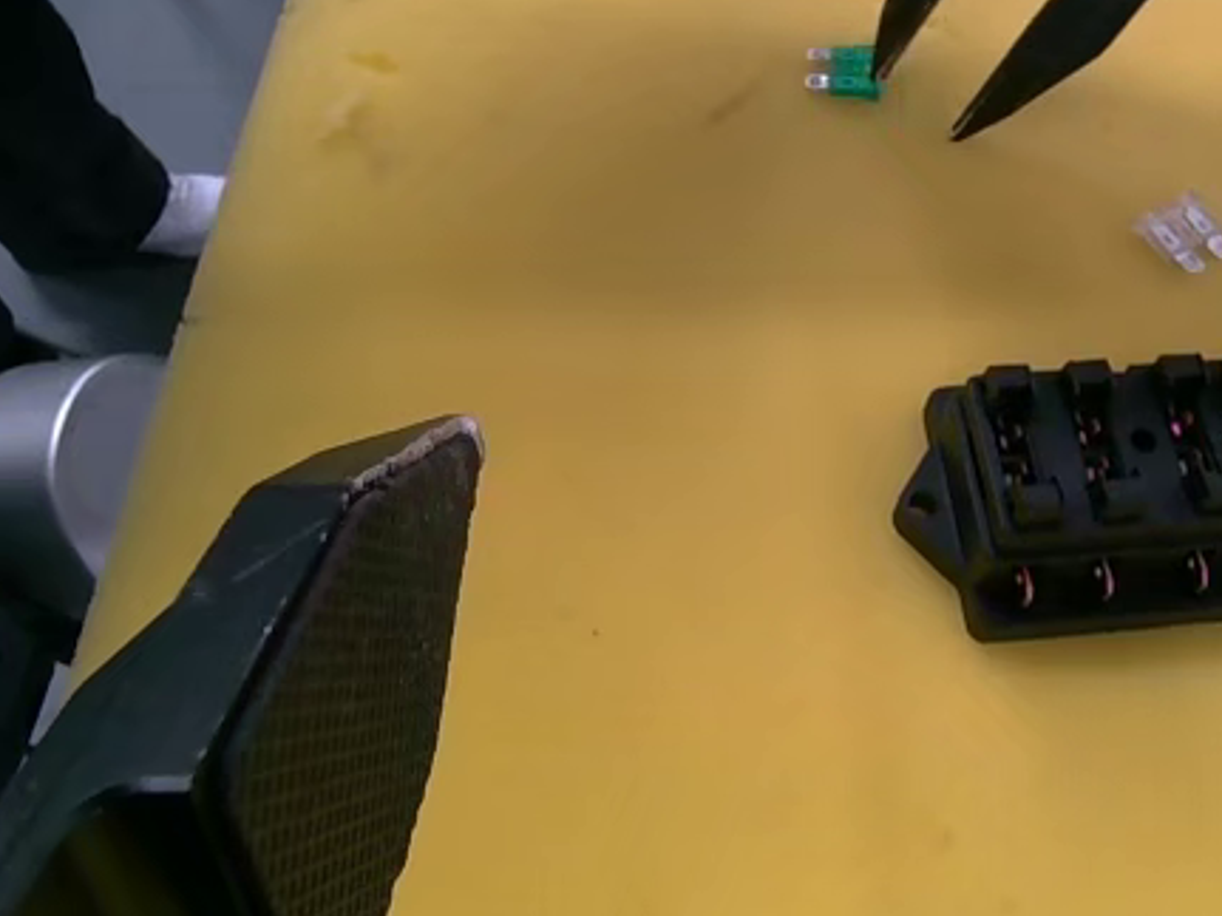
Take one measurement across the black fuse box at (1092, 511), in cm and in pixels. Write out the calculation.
Real span ≈ 4.9 cm
Opposite edges: (1083, 361), (1100, 627)
Apparent span = √((1100 − 1083)² + (627 − 361)²) = 267 px
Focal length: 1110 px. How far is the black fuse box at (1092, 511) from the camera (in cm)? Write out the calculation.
Depth = focal length × real span ÷ apparent span = 1110 × 4.9 ÷ 267 = 20.4 cm
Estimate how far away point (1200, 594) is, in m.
0.205
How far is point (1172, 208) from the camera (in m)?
0.267
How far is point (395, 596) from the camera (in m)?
0.079
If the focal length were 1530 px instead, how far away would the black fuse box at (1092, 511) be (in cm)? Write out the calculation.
Depth = focal length × real span ÷ apparent span = 1530 × 4.9 ÷ 267 = 28.1 cm
